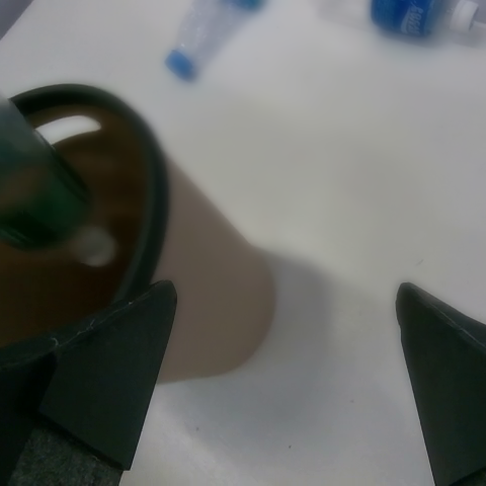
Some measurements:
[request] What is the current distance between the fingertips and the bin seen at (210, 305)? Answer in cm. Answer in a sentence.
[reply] Measured at the fingertips, my distance to the bin seen at (210, 305) is 14.6 cm.
